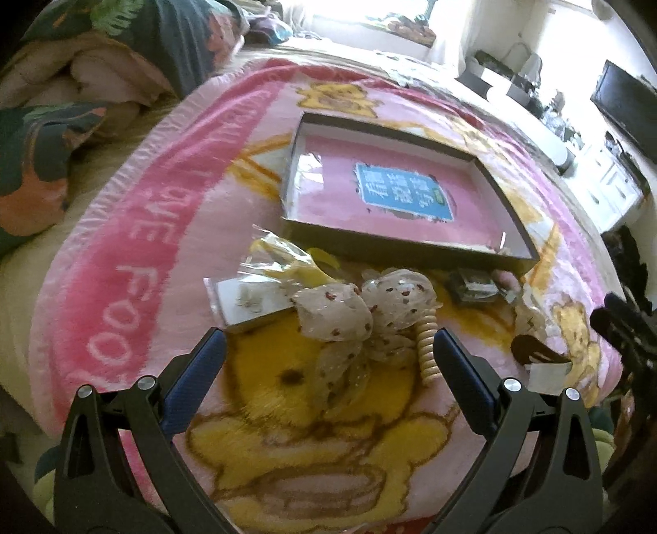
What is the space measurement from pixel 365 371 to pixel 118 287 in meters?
0.21

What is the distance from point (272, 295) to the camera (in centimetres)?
17.3

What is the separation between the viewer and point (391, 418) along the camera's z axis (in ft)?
0.47

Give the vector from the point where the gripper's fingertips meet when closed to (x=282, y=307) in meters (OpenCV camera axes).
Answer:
(-0.031, -0.003, 0.041)

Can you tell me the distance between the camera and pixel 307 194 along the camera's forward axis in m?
0.26

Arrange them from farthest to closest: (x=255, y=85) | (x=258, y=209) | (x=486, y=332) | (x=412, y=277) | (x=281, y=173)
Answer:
(x=255, y=85) > (x=281, y=173) > (x=258, y=209) > (x=486, y=332) > (x=412, y=277)

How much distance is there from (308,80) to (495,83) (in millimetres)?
2264

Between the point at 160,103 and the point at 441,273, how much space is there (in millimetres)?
625

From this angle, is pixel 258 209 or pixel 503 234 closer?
pixel 258 209

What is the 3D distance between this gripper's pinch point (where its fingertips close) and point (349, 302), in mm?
18

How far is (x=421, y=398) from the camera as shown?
15.4cm

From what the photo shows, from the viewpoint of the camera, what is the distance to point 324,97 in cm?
45.3

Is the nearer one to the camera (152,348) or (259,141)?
(152,348)

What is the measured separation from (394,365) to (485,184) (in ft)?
1.09

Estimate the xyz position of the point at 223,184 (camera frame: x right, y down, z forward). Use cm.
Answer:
(-11.6, -8.6, 25.5)

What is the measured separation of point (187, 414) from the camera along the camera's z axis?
0.07 metres

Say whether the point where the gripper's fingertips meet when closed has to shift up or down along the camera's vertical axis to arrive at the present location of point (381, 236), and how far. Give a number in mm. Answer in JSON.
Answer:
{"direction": "up", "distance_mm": 54}

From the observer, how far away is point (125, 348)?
0.14 metres

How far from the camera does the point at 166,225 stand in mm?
208

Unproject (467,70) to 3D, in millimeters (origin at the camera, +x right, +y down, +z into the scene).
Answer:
(1497, -2065, 1819)

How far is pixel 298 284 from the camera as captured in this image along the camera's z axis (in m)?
0.17

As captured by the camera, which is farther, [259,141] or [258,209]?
[259,141]

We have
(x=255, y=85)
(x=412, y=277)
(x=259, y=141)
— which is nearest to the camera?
(x=412, y=277)

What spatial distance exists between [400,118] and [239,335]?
515 millimetres

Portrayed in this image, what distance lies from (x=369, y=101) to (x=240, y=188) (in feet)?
1.38

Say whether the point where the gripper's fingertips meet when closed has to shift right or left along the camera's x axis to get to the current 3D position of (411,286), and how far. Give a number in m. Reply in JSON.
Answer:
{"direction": "right", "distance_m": 0.050}

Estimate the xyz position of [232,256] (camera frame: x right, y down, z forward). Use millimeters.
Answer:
(-80, -5, 202)
